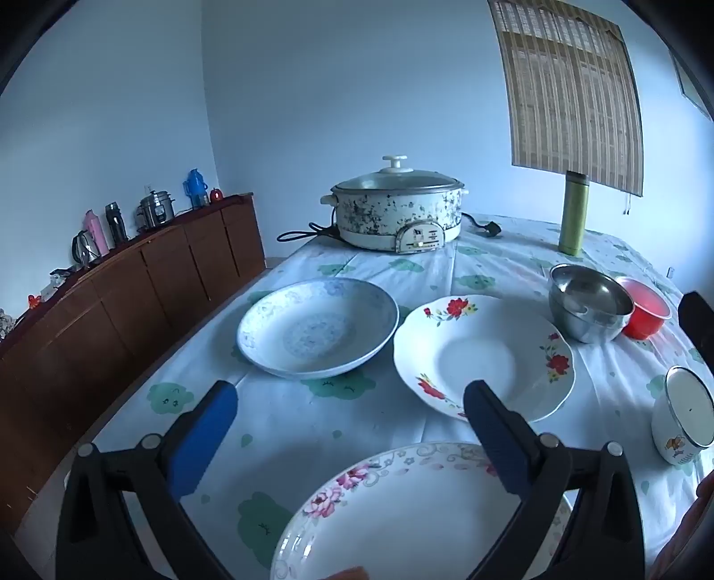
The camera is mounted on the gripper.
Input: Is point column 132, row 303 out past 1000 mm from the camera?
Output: Yes.
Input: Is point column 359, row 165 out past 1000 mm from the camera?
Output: Yes.
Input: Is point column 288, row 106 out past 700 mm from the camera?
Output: Yes.
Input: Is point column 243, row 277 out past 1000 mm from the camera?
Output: Yes.
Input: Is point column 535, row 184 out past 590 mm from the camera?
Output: Yes.
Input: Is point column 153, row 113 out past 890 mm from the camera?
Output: Yes.
